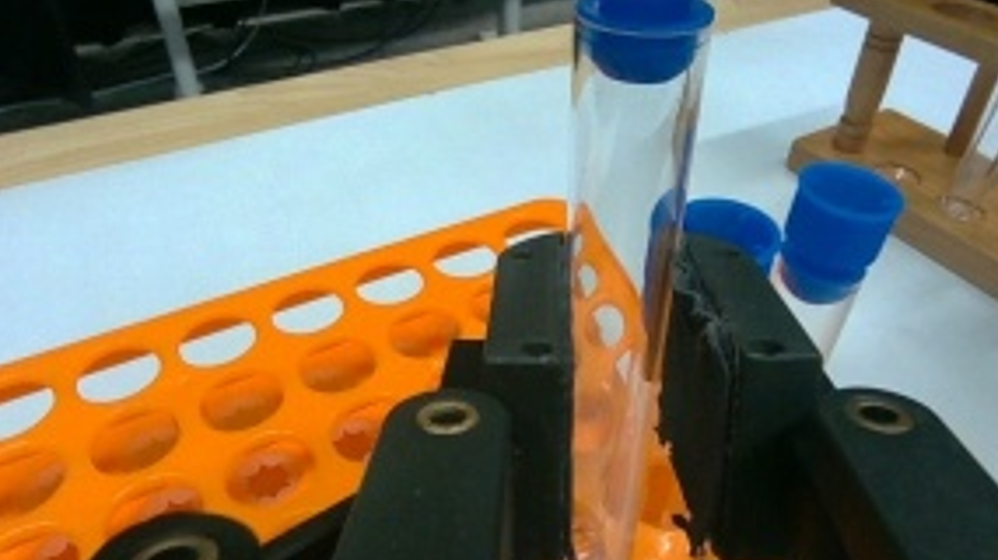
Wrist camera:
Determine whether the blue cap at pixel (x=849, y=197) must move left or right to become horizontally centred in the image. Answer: left
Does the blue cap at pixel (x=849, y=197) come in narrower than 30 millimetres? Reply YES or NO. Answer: YES
